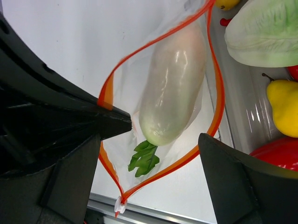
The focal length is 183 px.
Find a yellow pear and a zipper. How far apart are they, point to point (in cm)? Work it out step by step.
Yellow pear: at (283, 112), depth ≈ 24.0 cm
Zipper: at (219, 93), depth ≈ 32.7 cm
Difference across the image ≈ 6.5 cm
Depth difference = 32.7 − 24.0 = 8.7 cm
Distance = √(difference across the image² + depth difference²) = √(6.5² + 8.7²) = 10.9 cm
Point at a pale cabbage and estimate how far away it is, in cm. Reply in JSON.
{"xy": [265, 32], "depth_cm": 19.8}
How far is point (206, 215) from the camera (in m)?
0.368
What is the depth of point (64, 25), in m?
0.479
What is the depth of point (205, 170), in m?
0.134
